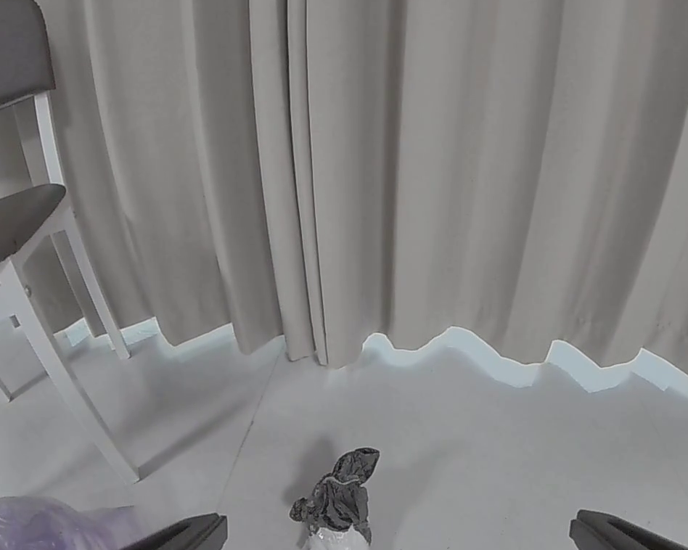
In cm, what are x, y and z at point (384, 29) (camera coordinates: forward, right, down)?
(54.8, 5.4, -39.2)

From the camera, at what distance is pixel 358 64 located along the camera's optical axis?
522 millimetres

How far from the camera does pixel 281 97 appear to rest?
21.39 inches

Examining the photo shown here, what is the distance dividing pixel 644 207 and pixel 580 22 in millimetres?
318

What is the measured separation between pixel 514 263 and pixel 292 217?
1.320ft

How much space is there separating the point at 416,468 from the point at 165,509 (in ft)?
1.362

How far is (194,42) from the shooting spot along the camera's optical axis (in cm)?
52.4

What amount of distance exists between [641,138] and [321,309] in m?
0.624

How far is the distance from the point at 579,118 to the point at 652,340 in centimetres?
54.5

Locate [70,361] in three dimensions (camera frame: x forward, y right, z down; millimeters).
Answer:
(845, -712, 197)

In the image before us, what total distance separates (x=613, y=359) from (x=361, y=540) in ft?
2.030

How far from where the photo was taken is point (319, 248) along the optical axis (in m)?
0.627

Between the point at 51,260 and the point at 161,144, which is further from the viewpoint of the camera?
the point at 51,260

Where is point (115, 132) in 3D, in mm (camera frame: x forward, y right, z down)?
(622, -414, -265)

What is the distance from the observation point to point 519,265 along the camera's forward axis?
63.3 cm

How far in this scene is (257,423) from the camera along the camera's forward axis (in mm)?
656

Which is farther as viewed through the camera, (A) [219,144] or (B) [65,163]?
(B) [65,163]

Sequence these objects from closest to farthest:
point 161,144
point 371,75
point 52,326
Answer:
point 371,75 → point 161,144 → point 52,326

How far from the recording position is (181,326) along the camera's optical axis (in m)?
0.834

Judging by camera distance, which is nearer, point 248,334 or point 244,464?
point 244,464

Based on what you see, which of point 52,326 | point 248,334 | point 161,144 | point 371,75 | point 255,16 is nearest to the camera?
point 255,16

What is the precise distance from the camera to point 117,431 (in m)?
0.645

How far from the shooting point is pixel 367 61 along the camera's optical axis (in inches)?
21.24
